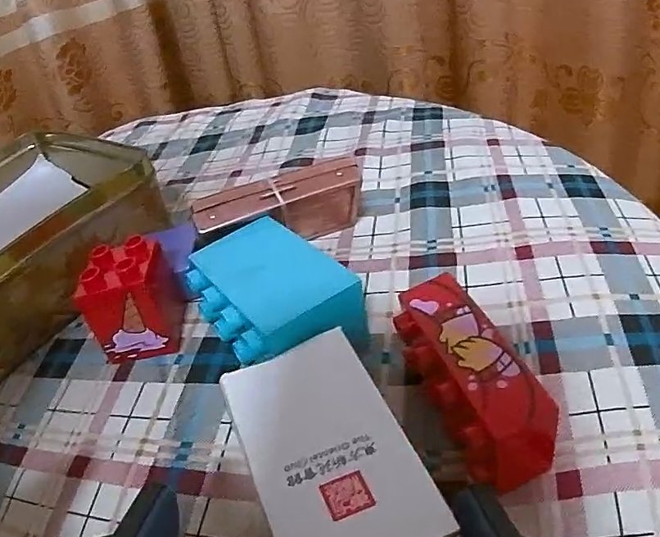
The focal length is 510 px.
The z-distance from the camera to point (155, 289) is 18cm.
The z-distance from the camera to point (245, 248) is 19cm.
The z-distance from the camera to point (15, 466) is 16cm.
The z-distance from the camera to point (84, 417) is 17cm.
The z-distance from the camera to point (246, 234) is 20cm.
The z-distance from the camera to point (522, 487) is 12cm.
